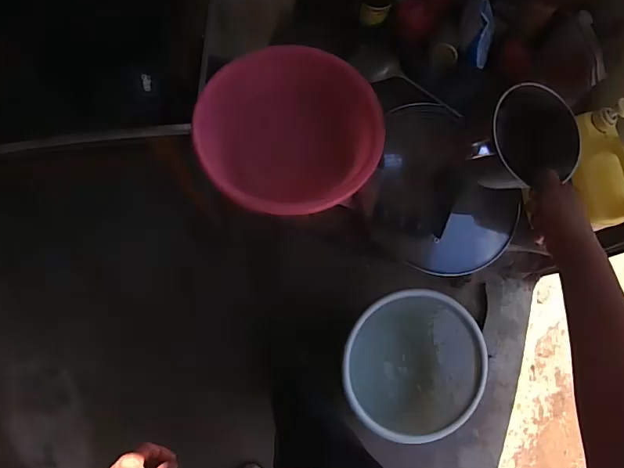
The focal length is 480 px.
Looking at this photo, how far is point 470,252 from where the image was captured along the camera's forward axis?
0.827 metres

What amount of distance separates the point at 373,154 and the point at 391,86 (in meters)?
0.185

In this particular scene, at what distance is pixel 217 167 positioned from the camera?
68.2 cm

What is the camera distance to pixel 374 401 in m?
1.007

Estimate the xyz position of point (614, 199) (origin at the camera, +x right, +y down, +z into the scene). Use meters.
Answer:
(0.451, -0.066, 0.620)

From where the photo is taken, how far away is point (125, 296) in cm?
141.7

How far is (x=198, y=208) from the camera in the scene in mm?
1582

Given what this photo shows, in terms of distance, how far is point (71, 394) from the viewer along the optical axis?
4.011 ft

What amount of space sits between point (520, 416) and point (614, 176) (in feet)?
3.319

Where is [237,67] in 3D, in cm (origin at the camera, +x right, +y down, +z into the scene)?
(-11.0, -25.0, 68.3)

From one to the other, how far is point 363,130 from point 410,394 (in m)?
0.623

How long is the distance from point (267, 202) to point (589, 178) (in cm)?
48.5

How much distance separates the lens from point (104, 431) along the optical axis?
126.5 centimetres

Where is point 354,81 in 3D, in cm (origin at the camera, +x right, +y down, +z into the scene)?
(6.3, -23.2, 70.4)

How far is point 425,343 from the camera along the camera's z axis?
3.499 ft

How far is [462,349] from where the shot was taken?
3.441 ft
